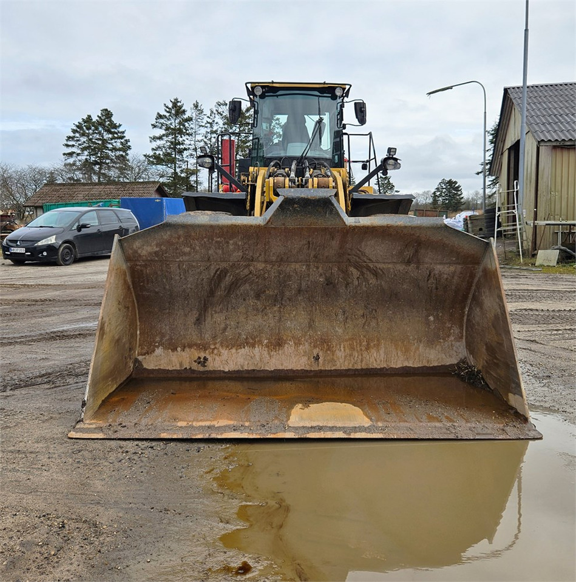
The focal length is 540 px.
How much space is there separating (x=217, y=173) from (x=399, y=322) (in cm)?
311

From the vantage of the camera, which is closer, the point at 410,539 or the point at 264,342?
the point at 410,539

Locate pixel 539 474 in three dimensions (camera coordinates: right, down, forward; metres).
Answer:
(1.20, 0.88, 2.60)

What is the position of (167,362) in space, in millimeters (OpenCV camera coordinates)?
(-826, 490, 3734)

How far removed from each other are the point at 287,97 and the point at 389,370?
3.50 meters

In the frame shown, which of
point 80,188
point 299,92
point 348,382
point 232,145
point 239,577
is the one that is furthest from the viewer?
point 80,188

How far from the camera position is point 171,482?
2533mm

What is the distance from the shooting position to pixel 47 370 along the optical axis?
14.4 feet

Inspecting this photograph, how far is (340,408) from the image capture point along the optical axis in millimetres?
3186

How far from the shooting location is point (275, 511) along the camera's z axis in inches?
90.5

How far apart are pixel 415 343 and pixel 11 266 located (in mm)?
11418

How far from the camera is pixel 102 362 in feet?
10.6

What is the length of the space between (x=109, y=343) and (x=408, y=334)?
201cm

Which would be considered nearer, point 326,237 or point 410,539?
point 410,539

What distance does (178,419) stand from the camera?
3074mm

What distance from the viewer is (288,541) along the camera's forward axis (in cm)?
209

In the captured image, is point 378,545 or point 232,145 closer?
point 378,545

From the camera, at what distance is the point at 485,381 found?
3.49 meters

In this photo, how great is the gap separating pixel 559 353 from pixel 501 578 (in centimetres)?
346

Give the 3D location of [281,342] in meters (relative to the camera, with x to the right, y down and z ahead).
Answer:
(-0.05, 0.36, 3.82)

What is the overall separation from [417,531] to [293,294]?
6.57ft

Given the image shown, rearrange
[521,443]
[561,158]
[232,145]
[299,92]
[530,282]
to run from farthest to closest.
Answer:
[561,158], [530,282], [232,145], [299,92], [521,443]

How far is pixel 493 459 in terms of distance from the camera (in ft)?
8.93
